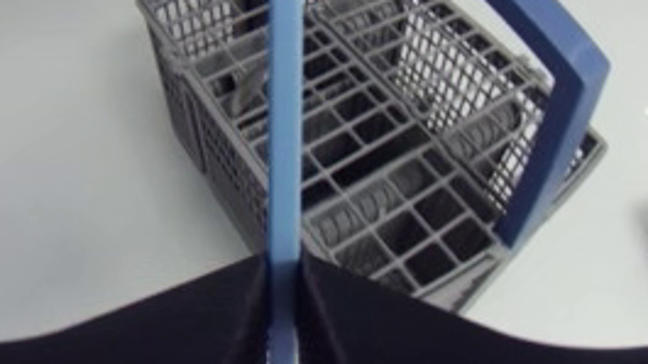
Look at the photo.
Find out if point (392, 184) is farther than 40 cm from the camera
Return JSON.
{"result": false}
Find the distance between the basket @ (372, 111) and the camera. Give it in centimetres. No need to be exact. Return JSON.
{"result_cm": 25}
Compute the norm of the vector from the basket @ (372, 111) to point (392, 184). Give it in centimetres. No need to be exact. Return JSON.
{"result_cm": 4}
between point (77, 221) and point (492, 230) which is further from camera
Return JSON.
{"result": "point (77, 221)"}
